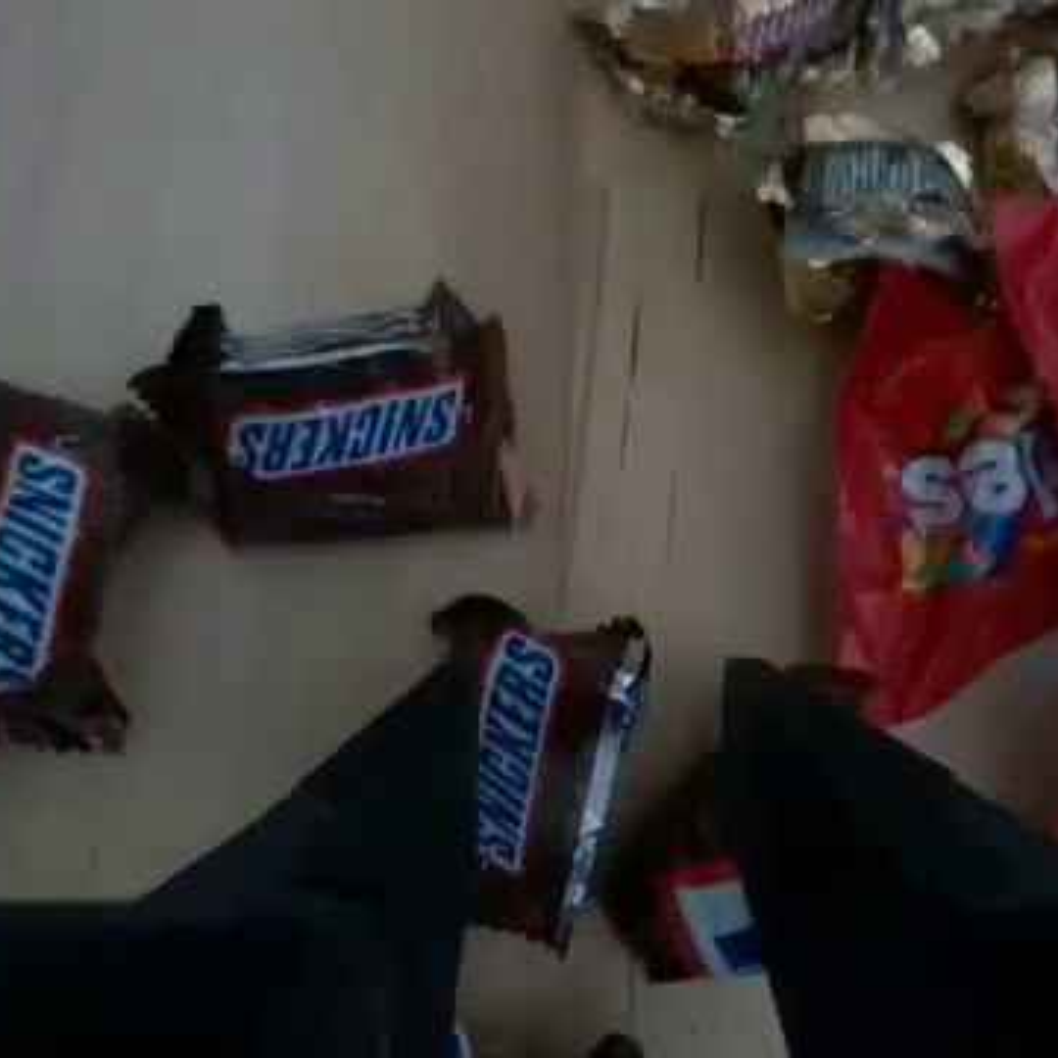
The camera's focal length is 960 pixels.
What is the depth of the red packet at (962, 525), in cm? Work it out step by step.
Real size ≈ 5.7 cm
Endpoints: (962, 304), (962, 686)
Size in the image = 686 - 304 = 382 px
Depth = focal length * real size / size in the image = 960 * 5.7 / 382 = 14.3 cm
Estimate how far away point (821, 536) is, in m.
0.15
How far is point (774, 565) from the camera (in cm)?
15.1
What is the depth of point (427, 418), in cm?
12.4
